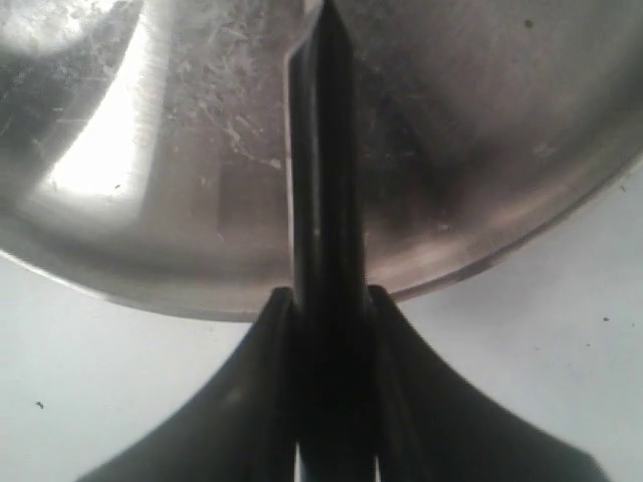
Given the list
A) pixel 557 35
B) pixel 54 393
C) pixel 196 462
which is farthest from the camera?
pixel 54 393

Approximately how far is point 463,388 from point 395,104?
8.3 centimetres

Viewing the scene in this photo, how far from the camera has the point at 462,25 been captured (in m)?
0.131

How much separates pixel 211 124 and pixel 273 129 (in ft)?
0.061

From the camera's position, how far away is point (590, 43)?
0.128 metres

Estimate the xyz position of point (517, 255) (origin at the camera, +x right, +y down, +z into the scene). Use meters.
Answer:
(0.061, 0.011, 0.153)

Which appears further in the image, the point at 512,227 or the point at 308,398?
the point at 512,227

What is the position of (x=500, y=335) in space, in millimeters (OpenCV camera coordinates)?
(59, 38, 162)

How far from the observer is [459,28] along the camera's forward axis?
131mm

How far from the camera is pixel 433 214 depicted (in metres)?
0.144

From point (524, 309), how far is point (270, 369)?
99 mm

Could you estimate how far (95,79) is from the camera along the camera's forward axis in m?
0.147

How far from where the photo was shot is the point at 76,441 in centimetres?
20.3

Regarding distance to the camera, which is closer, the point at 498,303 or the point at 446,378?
the point at 446,378

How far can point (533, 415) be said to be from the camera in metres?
0.170

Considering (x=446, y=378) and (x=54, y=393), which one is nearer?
(x=446, y=378)

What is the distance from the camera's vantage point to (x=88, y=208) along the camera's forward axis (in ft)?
0.510

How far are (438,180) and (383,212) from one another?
0.018 meters

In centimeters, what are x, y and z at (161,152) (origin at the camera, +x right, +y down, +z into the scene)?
(-4.8, -2.0, 15.1)

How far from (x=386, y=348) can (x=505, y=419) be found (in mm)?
29

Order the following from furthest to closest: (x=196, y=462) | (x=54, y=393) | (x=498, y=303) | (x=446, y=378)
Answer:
(x=54, y=393)
(x=498, y=303)
(x=446, y=378)
(x=196, y=462)

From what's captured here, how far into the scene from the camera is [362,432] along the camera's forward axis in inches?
3.90

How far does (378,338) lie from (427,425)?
0.032 m
